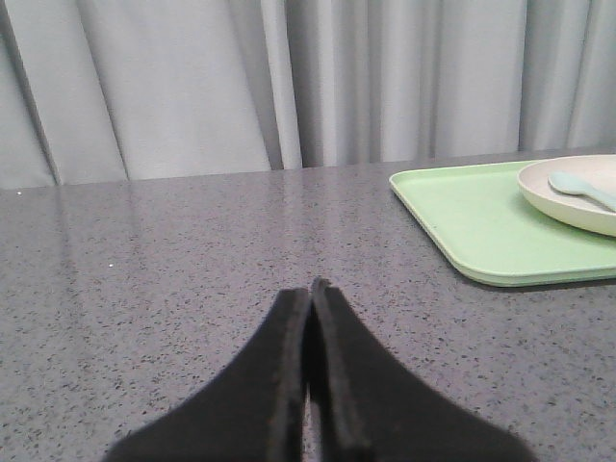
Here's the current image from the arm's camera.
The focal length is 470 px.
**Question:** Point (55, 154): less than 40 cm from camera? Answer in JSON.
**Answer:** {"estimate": false}

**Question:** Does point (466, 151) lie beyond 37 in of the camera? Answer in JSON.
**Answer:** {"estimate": false}

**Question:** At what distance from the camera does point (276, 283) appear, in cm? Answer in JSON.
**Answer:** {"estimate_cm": 34.6}

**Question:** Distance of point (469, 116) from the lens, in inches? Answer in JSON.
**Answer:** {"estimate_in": 26.1}

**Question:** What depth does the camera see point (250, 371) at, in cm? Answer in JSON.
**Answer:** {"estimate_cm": 7.8}

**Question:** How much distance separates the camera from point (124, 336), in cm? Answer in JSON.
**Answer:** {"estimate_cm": 29.3}

